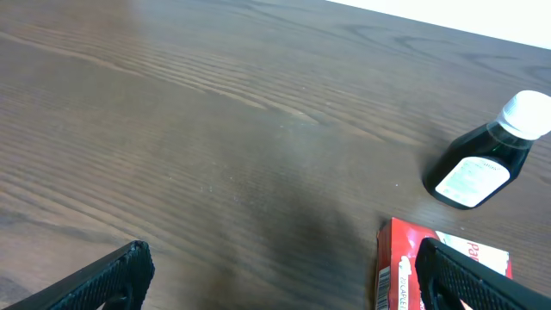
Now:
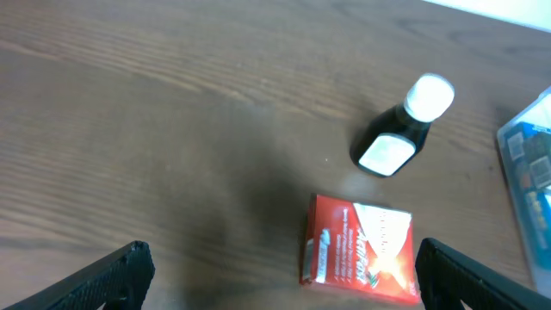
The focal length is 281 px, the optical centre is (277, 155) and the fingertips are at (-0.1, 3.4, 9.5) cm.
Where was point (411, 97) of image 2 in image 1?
[508, 111]
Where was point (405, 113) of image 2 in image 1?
[500, 129]
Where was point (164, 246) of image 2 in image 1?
[221, 257]
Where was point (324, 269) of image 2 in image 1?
[406, 303]
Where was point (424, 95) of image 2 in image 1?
[526, 108]
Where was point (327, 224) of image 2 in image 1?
[406, 250]
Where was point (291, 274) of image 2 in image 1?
[360, 307]
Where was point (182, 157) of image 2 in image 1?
[245, 168]
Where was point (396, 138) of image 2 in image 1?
[487, 159]
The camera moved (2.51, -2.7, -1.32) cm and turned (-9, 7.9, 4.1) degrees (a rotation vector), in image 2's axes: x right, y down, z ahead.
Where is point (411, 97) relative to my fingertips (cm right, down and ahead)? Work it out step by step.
Same point in image 1: (508, 111)
Lens distortion: small
With the camera's turn undone = (508, 111) rotated by (9, -7.9, -4.1) degrees = (452, 56)
Parallax in x = 452 - 411 = 41 px
Pixels from centre = 452 - 277 = 175 px
Depth = (focal length * move right - pixels from centre * move ahead) / parallax = (281 * 2.51 - 175 * (-1.32)) / 41 = (705.31 - (-231)) / 41 = 936.31 / 41 = 22.8 cm
Right of the camera = (x - centre x) * depth / focal length = (411 - 277) * 22.8 / 281 = 10.9 cm
Down from the camera = (y - centre y) * depth / focal length = (97 - 155) * 22.8 / 281 = -4.7 cm
From the fingertips = (right, down, depth) - fingertips = (10.9, -4.7, 22.8) - (-0.1, 3.4, 9.5) = (11.0, -8.1, 13.3) cm
Between the fingers? no
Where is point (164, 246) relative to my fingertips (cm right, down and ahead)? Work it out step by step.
Same point in image 1: (221, 257)
Lens distortion: small
With the camera's turn undone = (221, 257) rotated by (9, -7.9, -4.1) degrees = (189, 217)
Parallax in y = 217 - 246 = -29 px
Pixels from centre = 217 - 155 = 62 px
Depth = (focal length * move down - pixels from centre * move ahead) / parallax = (281 * (-2.7) - 62 * (-1.32)) / (-29) = (-758.7 - (-81.84)) / (-29) = -676.86 / (-29) = 23.3 cm
Right of the camera: about -9.5 cm
Down from the camera: about 7.7 cm
From the fingertips = (right, down, depth) - fingertips = (-9.5, 7.7, 23.3) - (-0.1, 3.4, 9.5) = (-9.4, 4.3, 13.8) cm
Between the fingers? no
